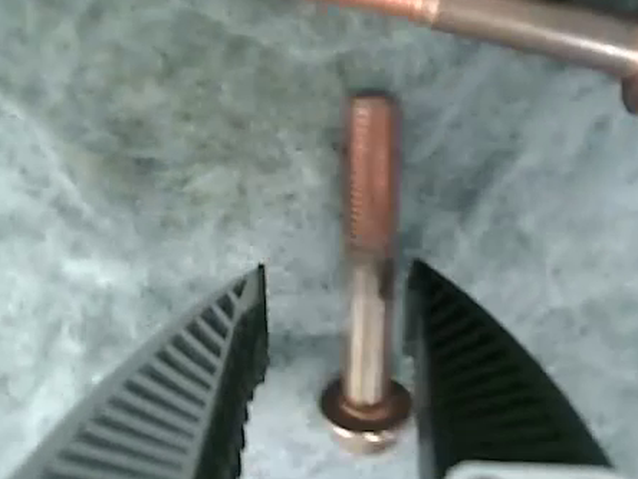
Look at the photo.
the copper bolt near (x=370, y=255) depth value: 5.0 inches.
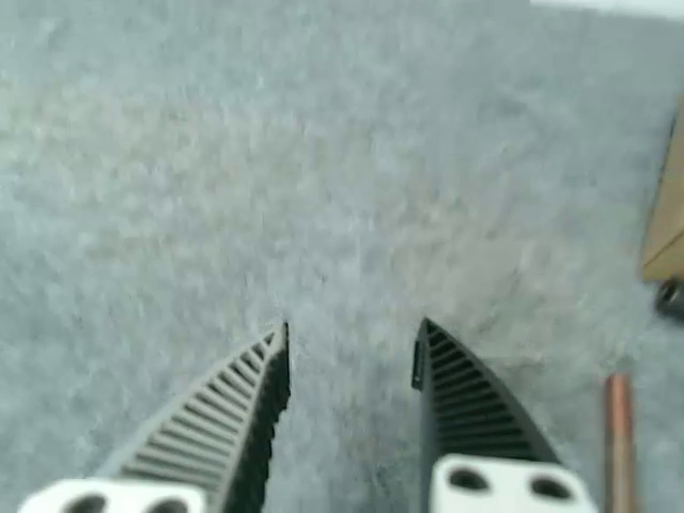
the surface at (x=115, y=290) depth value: 8.1 inches.
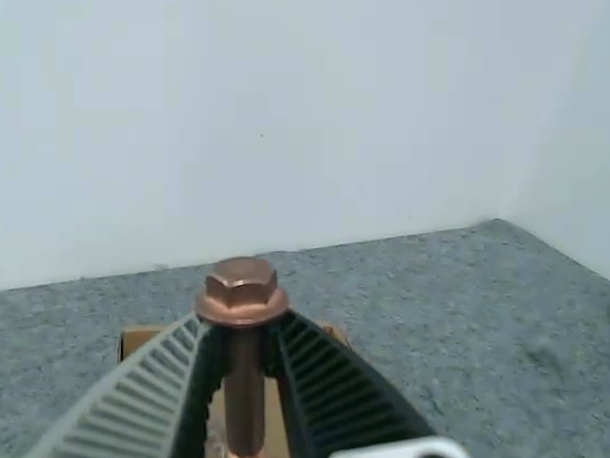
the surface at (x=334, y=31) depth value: 19.7 inches.
